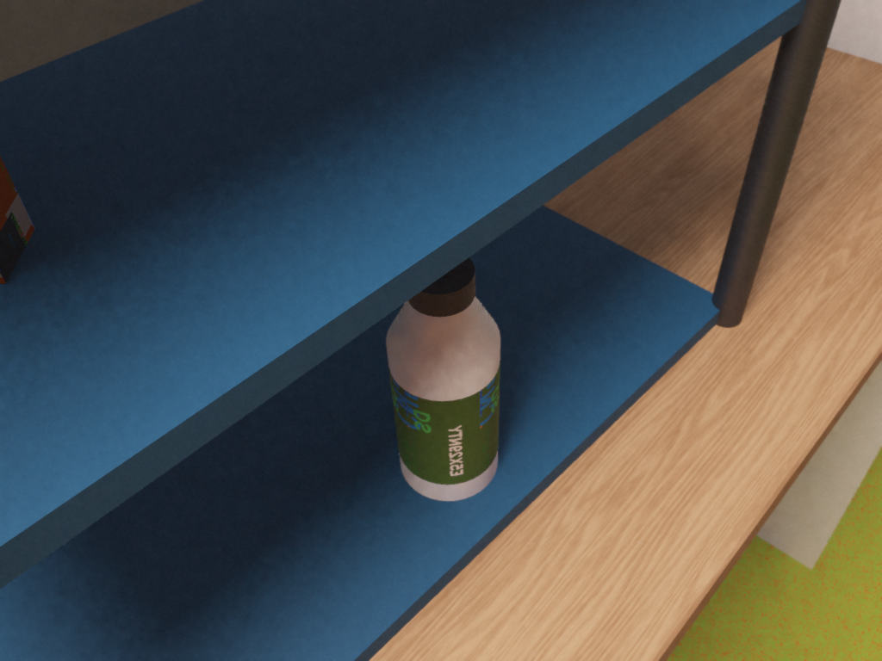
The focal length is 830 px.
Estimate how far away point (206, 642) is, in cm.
38.5
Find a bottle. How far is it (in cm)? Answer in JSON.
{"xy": [446, 387], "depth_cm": 37.0}
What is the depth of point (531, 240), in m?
0.580
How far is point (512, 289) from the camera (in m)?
0.546
